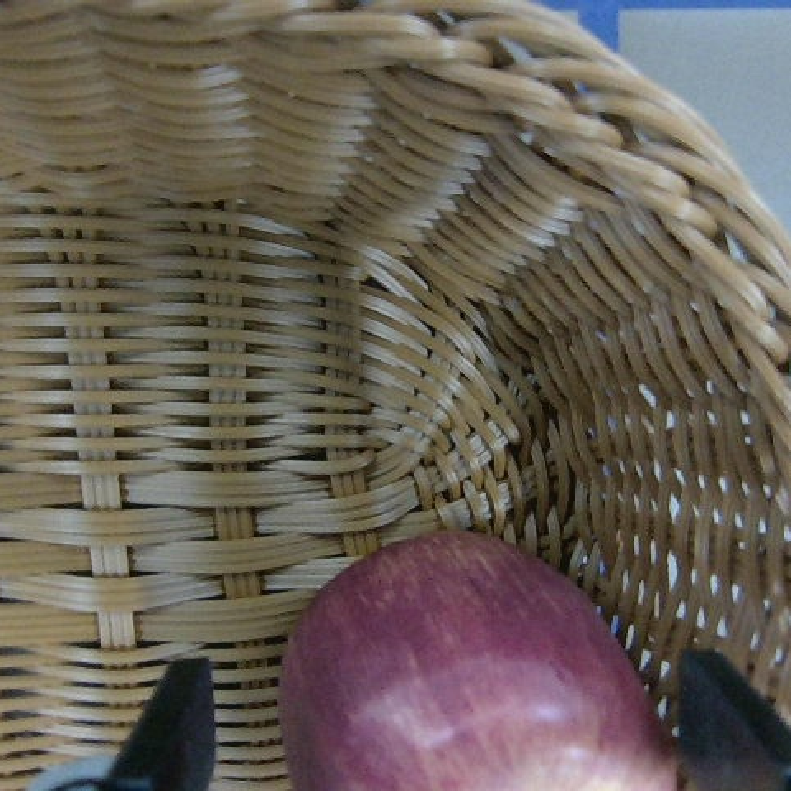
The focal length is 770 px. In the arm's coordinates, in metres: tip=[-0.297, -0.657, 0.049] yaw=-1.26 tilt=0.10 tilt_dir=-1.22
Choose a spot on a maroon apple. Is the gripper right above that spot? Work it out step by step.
Maroon apple: at (472, 676)
Going straight down, the gripper lands at: (440, 671)
Error right in the picture ≈ 0.002 m
Error up in the picture ≈ 0.009 m
Picture right, in the arm's axes = (cos(yaw), sin(yaw)) = (cos(-1.26), sin(-1.26)) = (0.306, -0.952)
Picture up, in the arm's axes = (-sin(yaw), cos(yaw)) = (0.952, 0.306)
Move = error right * picture right + error up * picture up = 0.002 * (0.306, -0.952) + 0.009 * (0.952, 0.306) = (0.009, 0.001) m
Goal = tip + move = (-0.297, -0.657) + (0.009, 0.001) = (-0.288, -0.656) m
Distance to move = sqrt(0.009^2 + 0.001^2) = 0.009 m
Lined up (within 0.02 m)? 0.009 < 0.02, so yes
